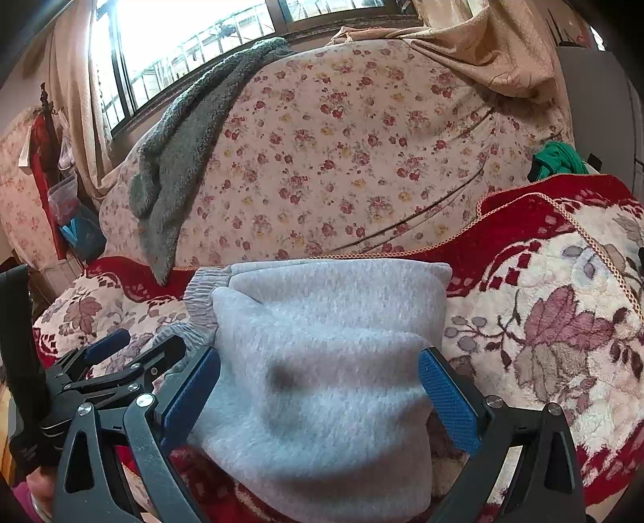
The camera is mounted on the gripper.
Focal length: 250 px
Query: Give me the depth of pixel column 356, row 250.
Result: 0.500m
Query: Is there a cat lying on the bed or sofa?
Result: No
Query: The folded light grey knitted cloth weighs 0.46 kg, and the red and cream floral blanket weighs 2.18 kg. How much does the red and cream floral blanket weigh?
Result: The red and cream floral blanket weighs 2.18 kg.
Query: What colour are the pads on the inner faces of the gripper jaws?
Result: Blue
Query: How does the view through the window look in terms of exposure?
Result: It is very bright and mostly washed out.
Query: How much farther off is pixel column 294, row 193 than pixel column 446, row 247?
Result: 0.080m
Query: Which lies at the greater depth: pixel column 337, row 200 or the spot at pixel column 322, row 361?
Result: pixel column 337, row 200
